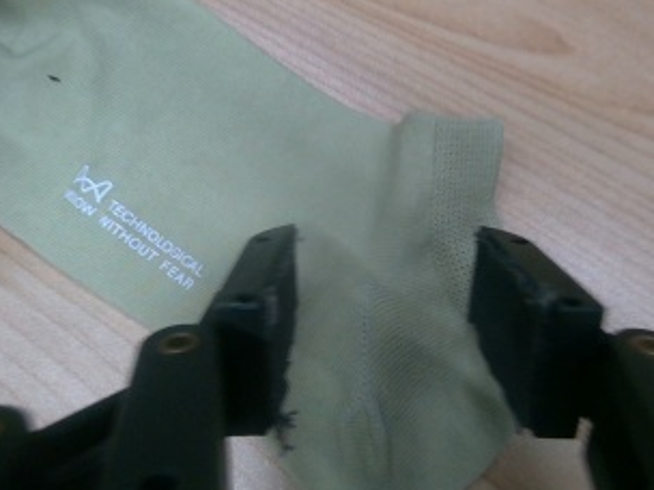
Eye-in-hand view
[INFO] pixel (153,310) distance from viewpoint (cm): 11.2
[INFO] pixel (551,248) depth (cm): 12.0
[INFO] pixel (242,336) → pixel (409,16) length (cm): 11.1
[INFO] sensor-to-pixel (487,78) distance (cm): 13.2
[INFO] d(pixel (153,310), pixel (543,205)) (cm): 10.3
